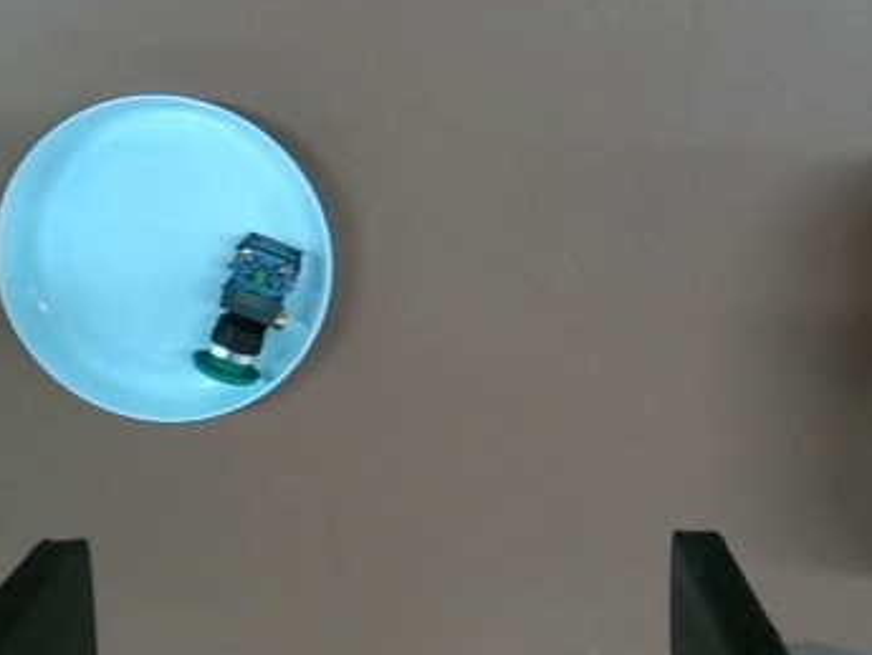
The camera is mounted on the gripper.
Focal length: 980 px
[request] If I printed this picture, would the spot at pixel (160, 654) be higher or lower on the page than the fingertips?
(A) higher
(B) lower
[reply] B
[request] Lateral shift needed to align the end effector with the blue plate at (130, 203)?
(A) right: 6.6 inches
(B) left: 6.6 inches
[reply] B
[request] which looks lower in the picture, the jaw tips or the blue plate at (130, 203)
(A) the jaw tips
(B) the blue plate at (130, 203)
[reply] A
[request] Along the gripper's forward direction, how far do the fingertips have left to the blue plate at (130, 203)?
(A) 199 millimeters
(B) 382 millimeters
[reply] B
